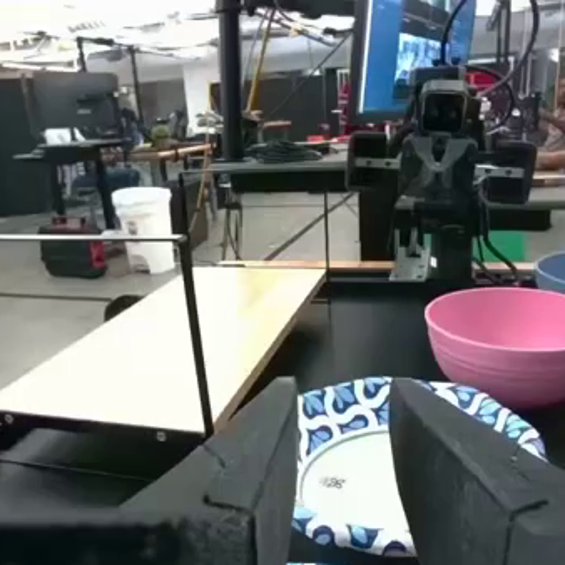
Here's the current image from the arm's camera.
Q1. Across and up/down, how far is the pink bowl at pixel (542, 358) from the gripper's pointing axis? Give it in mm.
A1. Right 169 mm, down 115 mm

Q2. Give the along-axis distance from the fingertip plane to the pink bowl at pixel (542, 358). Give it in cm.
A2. 26.1 cm

